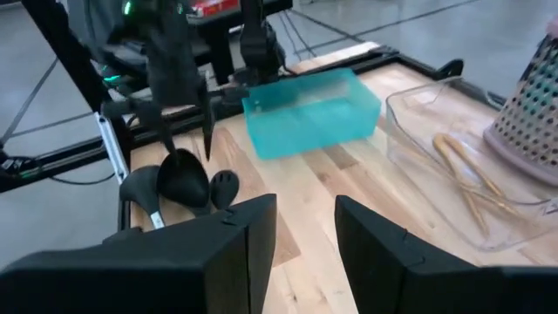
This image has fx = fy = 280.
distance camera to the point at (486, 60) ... 271.8 cm
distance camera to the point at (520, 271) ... 3.5 cm
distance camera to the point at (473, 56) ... 281.1 cm
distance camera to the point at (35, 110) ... 318.9 cm
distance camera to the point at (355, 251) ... 8.3 cm
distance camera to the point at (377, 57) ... 81.1 cm
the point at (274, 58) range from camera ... 65.2 cm
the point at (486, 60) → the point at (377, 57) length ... 265.1 cm
